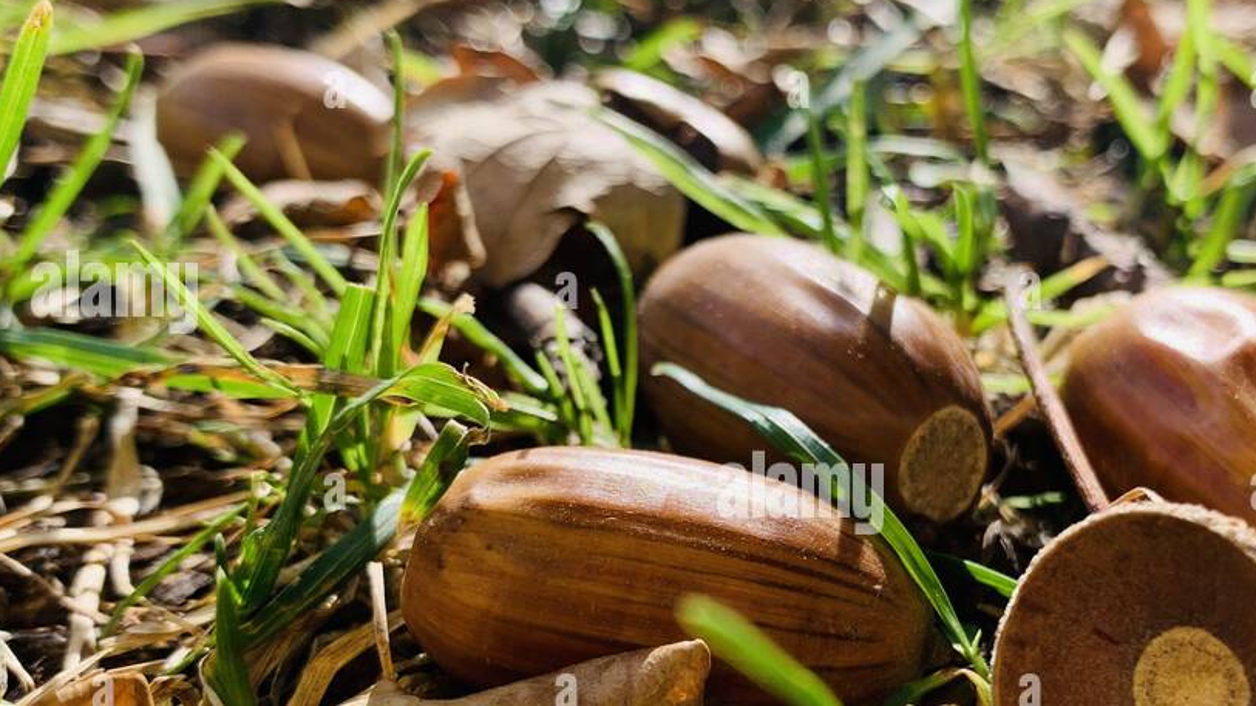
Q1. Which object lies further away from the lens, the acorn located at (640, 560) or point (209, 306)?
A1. point (209, 306)

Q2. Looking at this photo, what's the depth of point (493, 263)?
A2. around 15.8 cm

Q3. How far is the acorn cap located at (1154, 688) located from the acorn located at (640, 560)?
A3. around 2.8 cm

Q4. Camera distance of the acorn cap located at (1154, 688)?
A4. around 11.9 cm

